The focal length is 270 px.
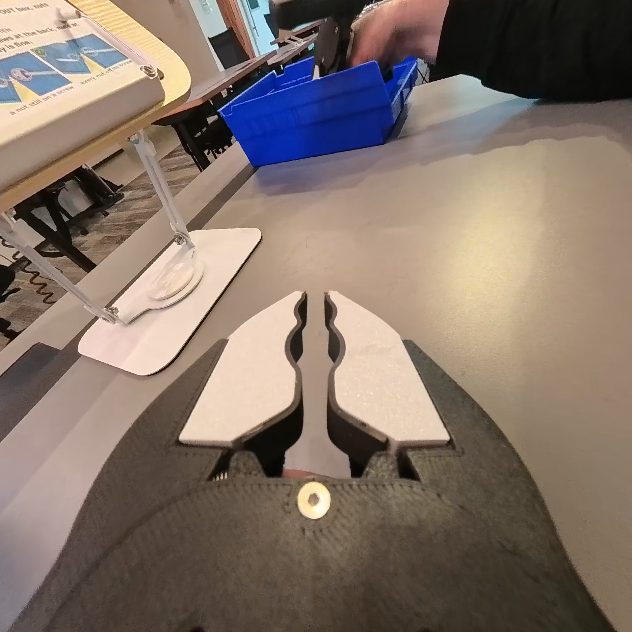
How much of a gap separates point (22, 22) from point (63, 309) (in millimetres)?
324

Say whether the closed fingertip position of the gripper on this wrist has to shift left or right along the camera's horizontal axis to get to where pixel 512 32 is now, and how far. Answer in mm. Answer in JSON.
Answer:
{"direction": "right", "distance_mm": 221}

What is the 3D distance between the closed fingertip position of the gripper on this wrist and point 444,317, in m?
0.111

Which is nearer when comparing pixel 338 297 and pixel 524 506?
pixel 524 506

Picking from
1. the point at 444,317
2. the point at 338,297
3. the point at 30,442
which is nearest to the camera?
the point at 338,297

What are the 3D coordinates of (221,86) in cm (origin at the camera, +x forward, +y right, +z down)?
(190.0, -67.8, -164.5)

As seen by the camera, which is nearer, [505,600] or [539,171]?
[505,600]

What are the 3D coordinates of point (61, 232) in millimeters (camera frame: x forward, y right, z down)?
(1565, -1503, -490)

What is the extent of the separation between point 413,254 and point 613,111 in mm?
291

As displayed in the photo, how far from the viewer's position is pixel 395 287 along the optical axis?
22.9 cm

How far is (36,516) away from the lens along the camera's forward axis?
196 millimetres

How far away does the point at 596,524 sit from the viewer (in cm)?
11.4

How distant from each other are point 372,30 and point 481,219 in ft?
1.006

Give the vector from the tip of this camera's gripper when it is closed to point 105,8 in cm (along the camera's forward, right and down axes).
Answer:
(11.8, -20.6, -29.2)

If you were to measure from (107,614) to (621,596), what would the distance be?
171mm

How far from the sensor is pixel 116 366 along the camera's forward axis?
0.890ft

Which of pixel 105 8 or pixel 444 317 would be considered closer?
pixel 444 317

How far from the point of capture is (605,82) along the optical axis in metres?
0.293

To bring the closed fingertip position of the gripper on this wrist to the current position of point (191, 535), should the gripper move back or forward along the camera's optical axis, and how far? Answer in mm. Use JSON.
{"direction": "back", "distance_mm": 98}

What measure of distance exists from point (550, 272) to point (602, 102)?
29.4 cm

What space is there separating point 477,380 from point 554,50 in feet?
1.288

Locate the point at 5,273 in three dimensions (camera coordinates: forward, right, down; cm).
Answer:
(143.1, -167.4, -23.0)

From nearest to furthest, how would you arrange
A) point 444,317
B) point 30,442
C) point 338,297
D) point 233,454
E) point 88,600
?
1. point 88,600
2. point 233,454
3. point 338,297
4. point 444,317
5. point 30,442

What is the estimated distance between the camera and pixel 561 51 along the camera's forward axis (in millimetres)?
290

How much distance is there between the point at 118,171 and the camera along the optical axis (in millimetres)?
4225

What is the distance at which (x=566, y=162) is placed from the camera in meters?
0.263

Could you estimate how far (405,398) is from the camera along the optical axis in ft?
0.239
